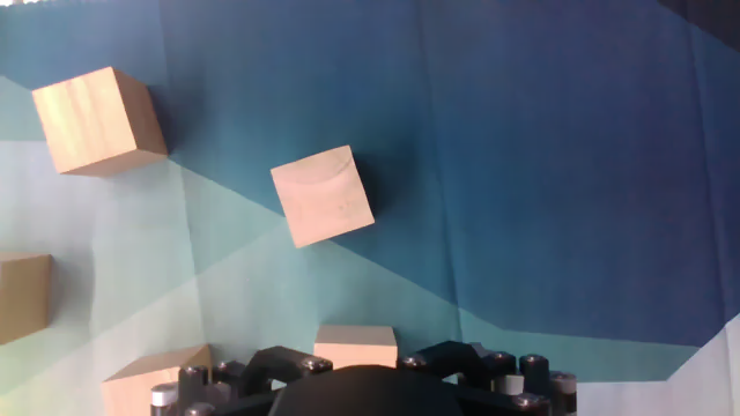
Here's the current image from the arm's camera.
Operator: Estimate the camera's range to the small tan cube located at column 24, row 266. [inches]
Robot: Roughly 15.4 inches from the viewpoint.
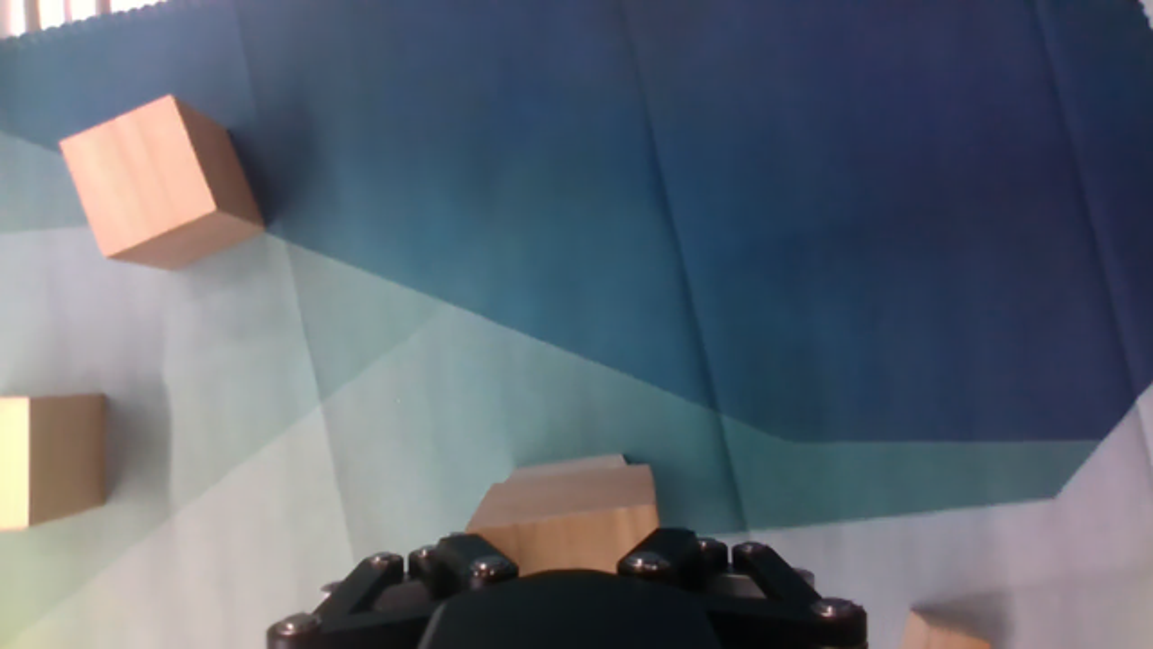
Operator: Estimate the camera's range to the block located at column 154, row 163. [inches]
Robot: Roughly 15.2 inches from the viewpoint.
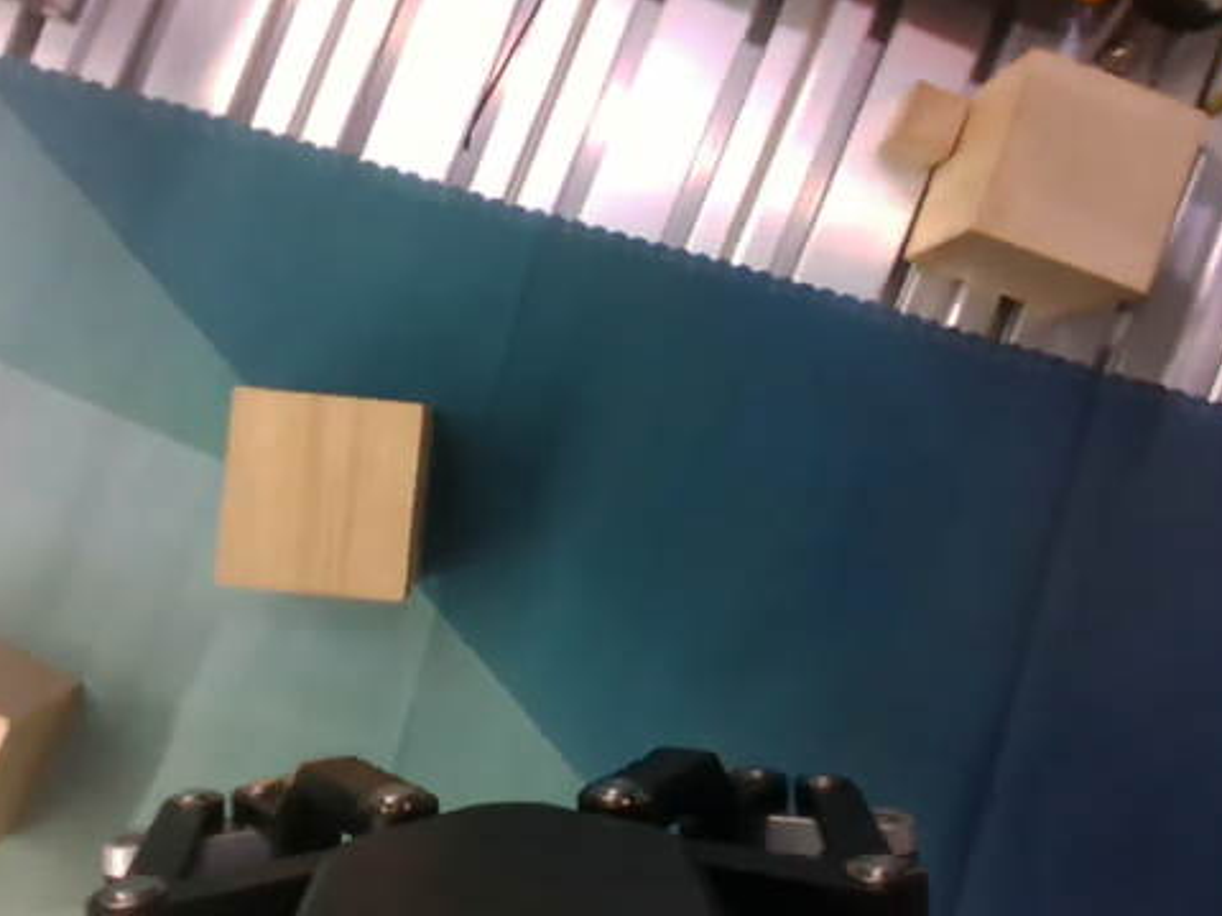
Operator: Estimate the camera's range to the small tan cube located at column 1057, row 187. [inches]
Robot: Roughly 13.7 inches from the viewpoint.
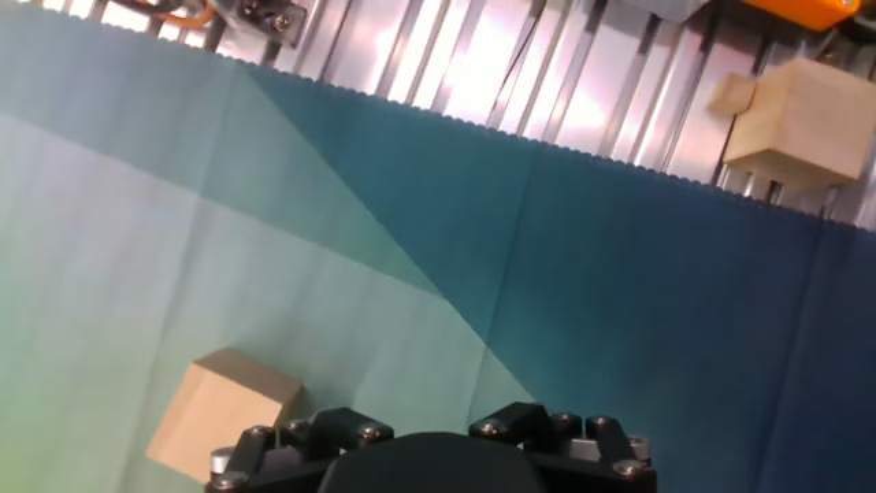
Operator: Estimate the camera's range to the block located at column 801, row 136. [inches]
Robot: Roughly 14.7 inches from the viewpoint.
